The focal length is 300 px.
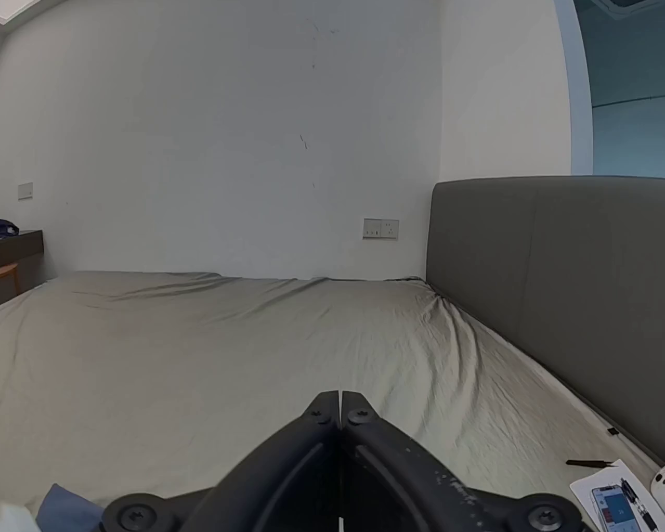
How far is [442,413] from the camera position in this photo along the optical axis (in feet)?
1.662

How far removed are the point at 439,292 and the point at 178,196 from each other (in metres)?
1.309

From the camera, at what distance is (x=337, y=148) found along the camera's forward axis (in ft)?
4.285

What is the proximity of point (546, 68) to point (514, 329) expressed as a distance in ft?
2.629

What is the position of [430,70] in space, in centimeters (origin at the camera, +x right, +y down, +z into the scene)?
(49.4, -100.5, 124.5)

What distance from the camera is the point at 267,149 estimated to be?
1.277 metres

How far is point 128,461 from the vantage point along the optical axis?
0.327m

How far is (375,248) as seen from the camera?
1.428 metres

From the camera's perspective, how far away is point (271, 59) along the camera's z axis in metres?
1.174

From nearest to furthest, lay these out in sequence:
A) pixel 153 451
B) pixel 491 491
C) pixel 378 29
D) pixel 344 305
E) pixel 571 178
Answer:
pixel 491 491, pixel 153 451, pixel 571 178, pixel 344 305, pixel 378 29

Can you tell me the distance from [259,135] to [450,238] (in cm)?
97.3

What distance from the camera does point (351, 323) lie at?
92.7 cm

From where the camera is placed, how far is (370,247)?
1.425 meters

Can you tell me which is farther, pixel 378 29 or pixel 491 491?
pixel 378 29

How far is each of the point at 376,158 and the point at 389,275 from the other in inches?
22.87

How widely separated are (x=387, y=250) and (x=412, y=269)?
0.172 m

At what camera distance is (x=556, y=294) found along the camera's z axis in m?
0.582

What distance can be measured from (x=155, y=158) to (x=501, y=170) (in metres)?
1.512

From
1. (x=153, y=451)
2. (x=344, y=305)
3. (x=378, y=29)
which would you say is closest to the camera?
(x=153, y=451)

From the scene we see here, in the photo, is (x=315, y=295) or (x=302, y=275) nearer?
(x=315, y=295)

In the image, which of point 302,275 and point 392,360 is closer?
point 392,360

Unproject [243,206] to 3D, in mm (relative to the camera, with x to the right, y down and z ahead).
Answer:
(-420, -279, 1324)

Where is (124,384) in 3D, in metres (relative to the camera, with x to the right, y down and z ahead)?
(-0.462, 0.258, 0.513)
